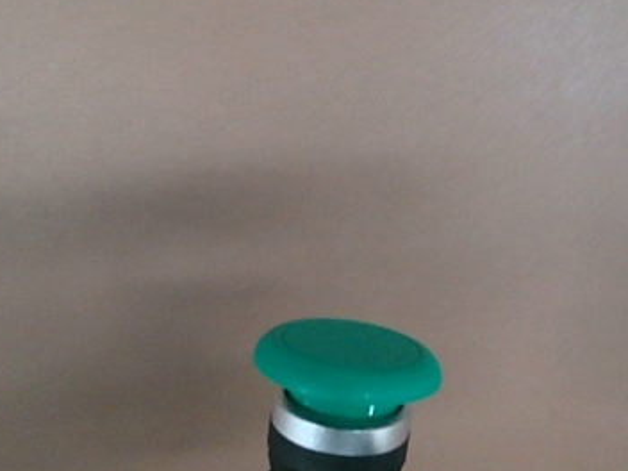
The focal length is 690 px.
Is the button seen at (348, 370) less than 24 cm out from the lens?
Yes.
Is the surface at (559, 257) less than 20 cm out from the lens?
No.
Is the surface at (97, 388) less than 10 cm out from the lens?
No.
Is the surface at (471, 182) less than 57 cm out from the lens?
Yes.
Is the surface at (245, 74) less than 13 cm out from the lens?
No.
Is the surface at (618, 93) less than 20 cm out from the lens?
No.
